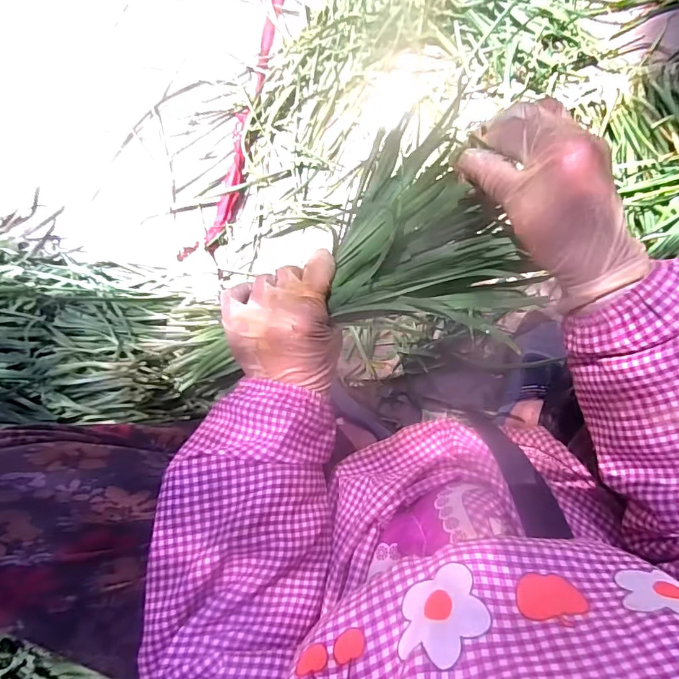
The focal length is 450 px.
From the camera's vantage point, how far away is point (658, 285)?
0.23 m

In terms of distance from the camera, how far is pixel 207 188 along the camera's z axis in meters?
0.74

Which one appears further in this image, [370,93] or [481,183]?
[370,93]

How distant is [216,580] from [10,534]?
0.13 m

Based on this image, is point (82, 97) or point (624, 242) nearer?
point (624, 242)

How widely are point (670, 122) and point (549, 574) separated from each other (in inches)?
24.15

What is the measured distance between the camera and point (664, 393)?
239 millimetres

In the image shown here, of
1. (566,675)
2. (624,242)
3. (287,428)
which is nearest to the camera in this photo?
(566,675)

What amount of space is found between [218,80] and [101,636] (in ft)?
2.41

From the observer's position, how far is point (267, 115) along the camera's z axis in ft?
2.36

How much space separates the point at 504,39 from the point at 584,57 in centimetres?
12.1

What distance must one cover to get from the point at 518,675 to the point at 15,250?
2.688ft

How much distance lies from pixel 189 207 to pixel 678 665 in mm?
758

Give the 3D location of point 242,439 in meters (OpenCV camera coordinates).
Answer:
(-0.069, 0.076, 0.348)

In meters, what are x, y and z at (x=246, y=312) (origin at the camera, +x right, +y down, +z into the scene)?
(-0.066, -0.018, 0.355)

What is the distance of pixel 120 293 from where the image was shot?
683 mm

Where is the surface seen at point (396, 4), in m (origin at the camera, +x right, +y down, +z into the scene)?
(0.091, -0.488, 0.693)

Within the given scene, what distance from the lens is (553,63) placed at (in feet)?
2.13

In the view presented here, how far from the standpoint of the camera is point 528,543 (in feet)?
0.74

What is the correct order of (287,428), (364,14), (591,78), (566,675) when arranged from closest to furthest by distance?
1. (566,675)
2. (287,428)
3. (591,78)
4. (364,14)

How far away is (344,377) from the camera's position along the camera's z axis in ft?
2.14

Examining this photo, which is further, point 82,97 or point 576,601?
point 82,97

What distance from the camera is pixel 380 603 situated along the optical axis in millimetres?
213
